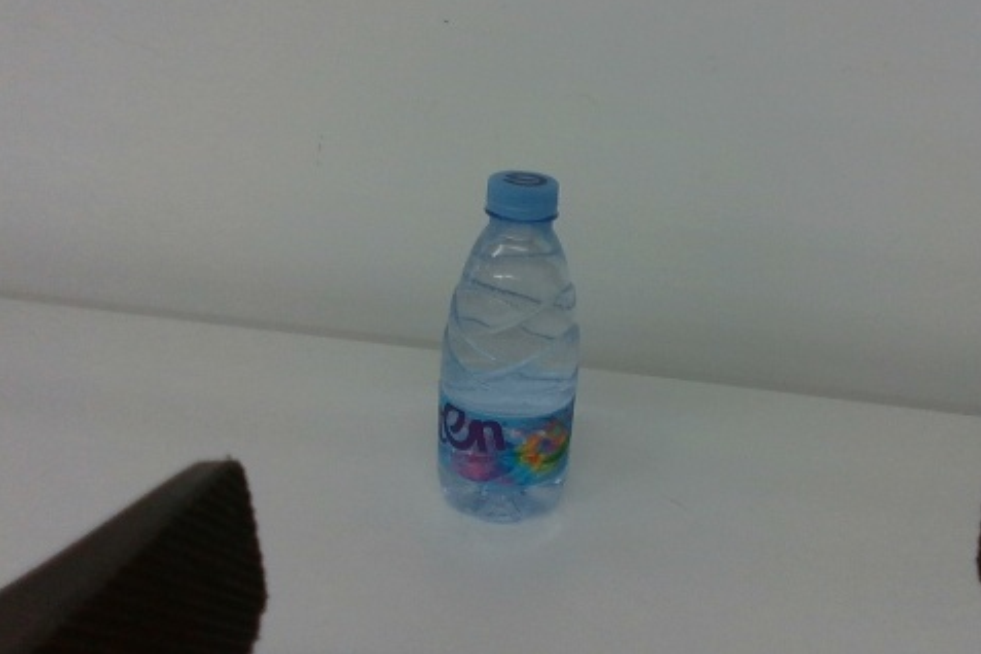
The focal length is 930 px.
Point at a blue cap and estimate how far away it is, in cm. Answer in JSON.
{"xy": [521, 192], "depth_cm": 39.5}
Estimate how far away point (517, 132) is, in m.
0.611
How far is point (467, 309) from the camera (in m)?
0.407
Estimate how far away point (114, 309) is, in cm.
67.9
